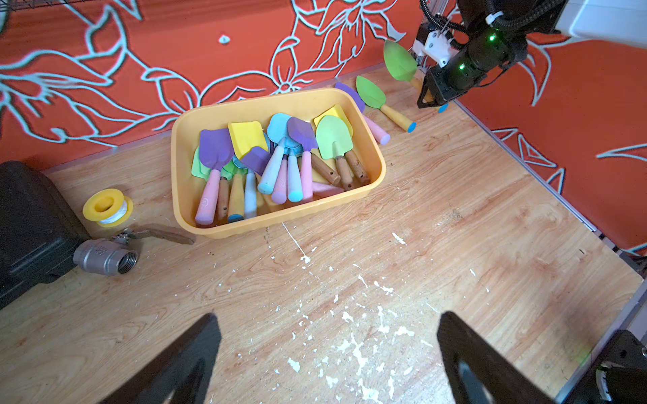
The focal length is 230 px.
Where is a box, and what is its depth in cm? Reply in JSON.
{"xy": [302, 104], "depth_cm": 48.3}
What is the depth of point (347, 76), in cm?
65.9
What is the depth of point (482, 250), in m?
0.428
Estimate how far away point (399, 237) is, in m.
0.426
